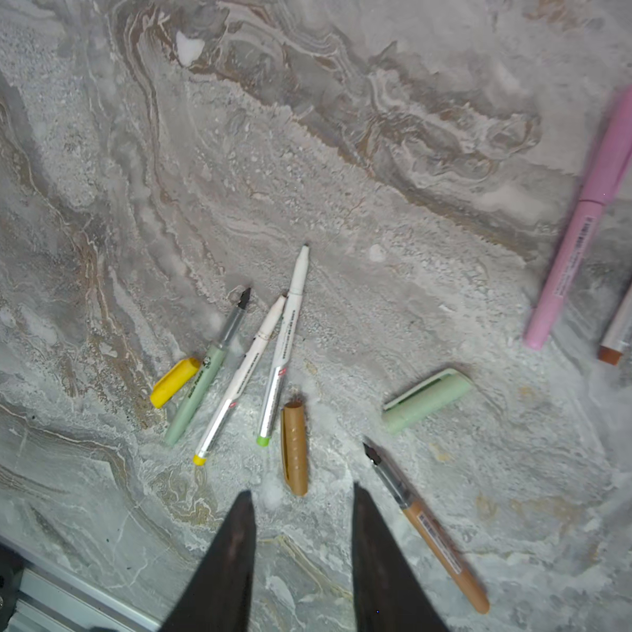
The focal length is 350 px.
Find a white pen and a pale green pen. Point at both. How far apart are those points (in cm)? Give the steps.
White pen: pixel (260, 341), depth ≈ 23.5 cm
Pale green pen: pixel (218, 349), depth ≈ 23.8 cm
Offset across the image ≈ 2.9 cm
Depth offset = 23.8 − 23.5 = 0.3 cm
Total distance = √(offset across the image² + depth offset²) = √(2.9² + 0.3²) = 2.9 cm
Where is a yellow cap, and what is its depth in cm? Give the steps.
Pixel: (173, 380)
Edges: (151, 402), (195, 358)
Apparent size = √((195 − 151)² + (402 − 358)²) = 62 px
Actual size ≈ 4.4 cm
Distance from the camera = focal length × actual size ÷ apparent size = 350 × 4.4 ÷ 62 = 24.8 cm
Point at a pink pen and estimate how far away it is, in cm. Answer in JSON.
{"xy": [615, 152], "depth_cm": 18.7}
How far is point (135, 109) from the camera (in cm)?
24.6
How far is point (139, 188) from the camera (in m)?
0.250
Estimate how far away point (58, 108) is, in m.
0.257
